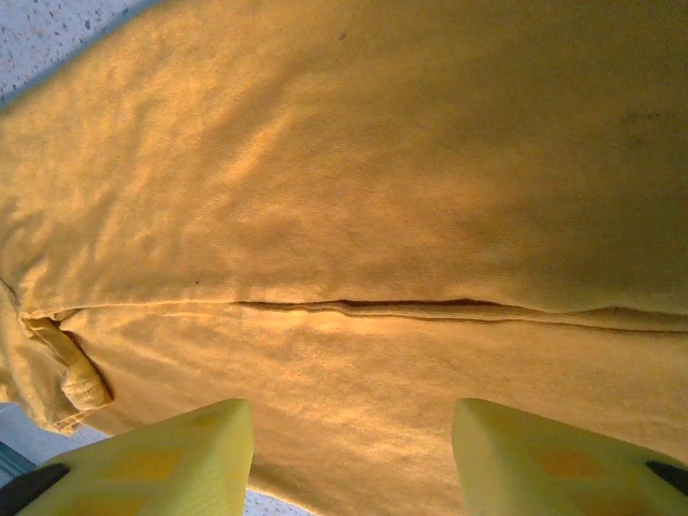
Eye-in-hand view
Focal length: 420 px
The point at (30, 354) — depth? roughly 312 mm
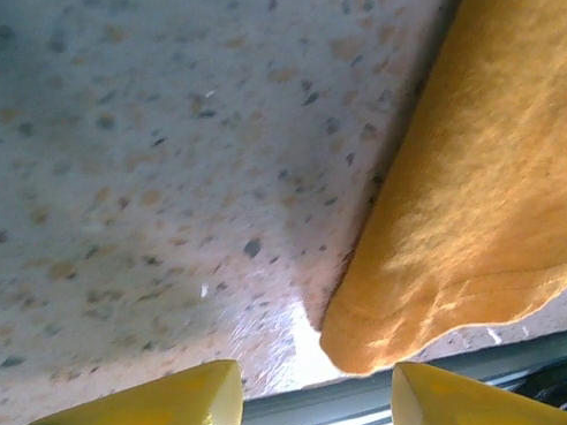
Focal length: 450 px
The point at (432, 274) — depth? roughly 107 mm
